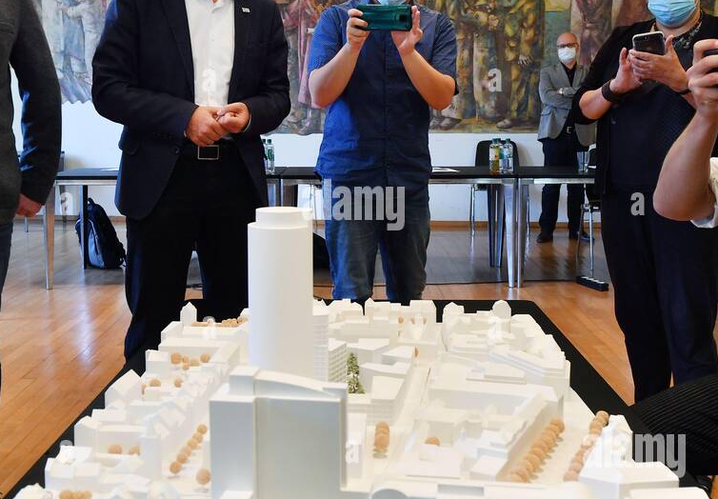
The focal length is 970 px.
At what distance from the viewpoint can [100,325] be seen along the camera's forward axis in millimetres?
6033

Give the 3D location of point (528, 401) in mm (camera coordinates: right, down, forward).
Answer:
(312, 279, 1771)

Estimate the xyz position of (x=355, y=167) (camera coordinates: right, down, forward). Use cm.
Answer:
(-1, -30, 355)

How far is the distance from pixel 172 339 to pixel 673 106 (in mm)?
1824

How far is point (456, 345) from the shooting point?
222 cm

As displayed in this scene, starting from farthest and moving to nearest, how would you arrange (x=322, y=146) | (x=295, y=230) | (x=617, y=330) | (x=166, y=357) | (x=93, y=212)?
(x=93, y=212) > (x=617, y=330) > (x=322, y=146) > (x=166, y=357) > (x=295, y=230)

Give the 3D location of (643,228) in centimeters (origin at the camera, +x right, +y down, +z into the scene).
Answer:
(93, -7, 316)

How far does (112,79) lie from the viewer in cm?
312

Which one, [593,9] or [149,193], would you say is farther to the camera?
[593,9]

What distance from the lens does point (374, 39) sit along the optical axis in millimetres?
3575

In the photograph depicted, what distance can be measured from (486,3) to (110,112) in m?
7.80

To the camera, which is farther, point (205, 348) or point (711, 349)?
point (711, 349)

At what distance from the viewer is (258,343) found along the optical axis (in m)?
1.54

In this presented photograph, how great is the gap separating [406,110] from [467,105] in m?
7.07

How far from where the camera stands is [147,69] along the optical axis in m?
3.18

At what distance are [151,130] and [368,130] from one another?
85 cm

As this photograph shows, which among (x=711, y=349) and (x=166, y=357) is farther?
(x=711, y=349)

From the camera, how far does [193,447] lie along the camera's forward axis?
167 cm

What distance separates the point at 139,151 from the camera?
3100mm

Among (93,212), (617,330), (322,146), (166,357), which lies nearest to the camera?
(166,357)

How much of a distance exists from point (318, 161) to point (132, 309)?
97 centimetres

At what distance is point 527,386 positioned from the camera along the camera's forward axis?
190 cm

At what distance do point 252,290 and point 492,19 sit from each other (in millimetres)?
9239
